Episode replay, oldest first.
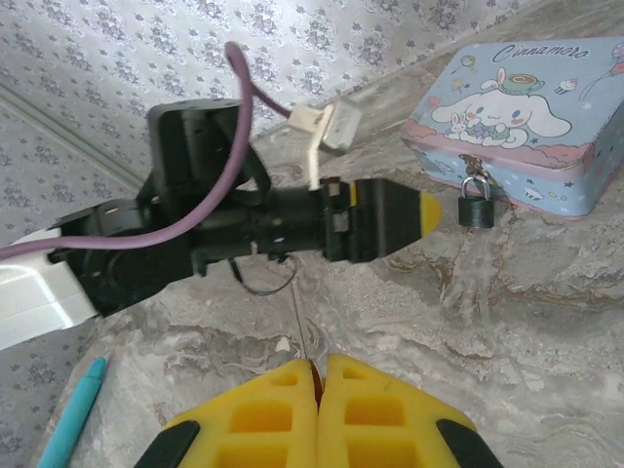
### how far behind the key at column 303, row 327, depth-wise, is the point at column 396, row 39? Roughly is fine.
5 inches

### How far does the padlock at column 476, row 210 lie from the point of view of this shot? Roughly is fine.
14 inches

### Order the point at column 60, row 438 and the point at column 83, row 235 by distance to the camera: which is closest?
the point at column 83, row 235

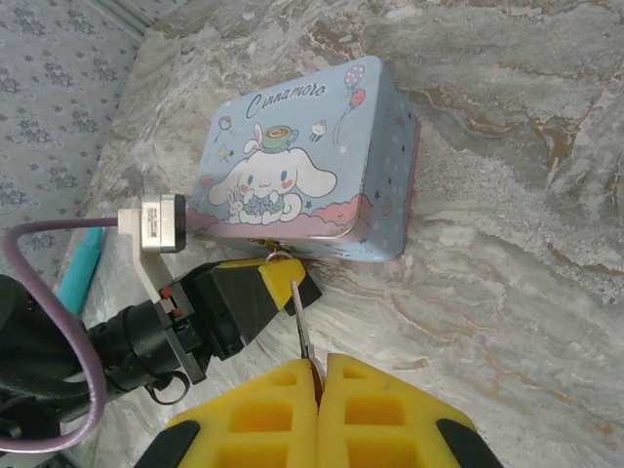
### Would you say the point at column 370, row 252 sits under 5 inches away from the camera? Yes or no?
no

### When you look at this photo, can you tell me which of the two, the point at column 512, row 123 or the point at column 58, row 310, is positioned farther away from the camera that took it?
the point at column 512, row 123

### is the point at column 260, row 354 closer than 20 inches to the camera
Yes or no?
yes

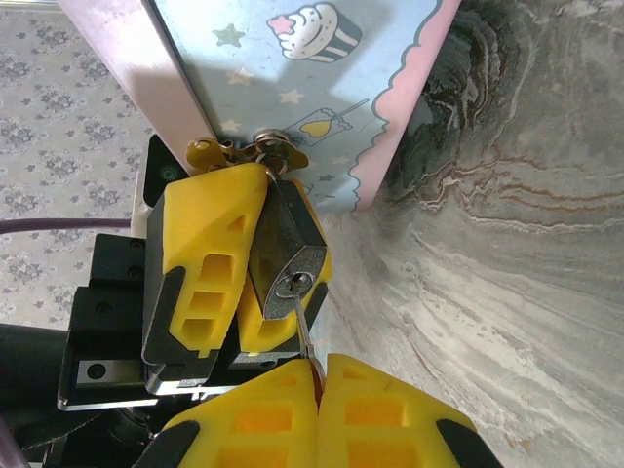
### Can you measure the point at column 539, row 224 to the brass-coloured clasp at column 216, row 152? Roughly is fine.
4 inches

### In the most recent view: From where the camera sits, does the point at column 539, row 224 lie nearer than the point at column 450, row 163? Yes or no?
yes

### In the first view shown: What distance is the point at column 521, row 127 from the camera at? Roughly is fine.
12 inches

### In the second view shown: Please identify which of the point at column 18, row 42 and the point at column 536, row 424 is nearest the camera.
the point at column 536, row 424

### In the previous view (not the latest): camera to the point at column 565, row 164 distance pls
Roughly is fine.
9 inches

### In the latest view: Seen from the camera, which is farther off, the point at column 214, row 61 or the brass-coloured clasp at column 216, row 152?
the brass-coloured clasp at column 216, row 152

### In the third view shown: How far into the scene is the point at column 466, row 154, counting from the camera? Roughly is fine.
5 inches

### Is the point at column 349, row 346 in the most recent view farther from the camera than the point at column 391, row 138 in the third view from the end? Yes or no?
no

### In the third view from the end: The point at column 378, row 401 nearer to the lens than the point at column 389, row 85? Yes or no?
yes

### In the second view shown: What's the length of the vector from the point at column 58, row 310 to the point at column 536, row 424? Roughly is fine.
11 inches

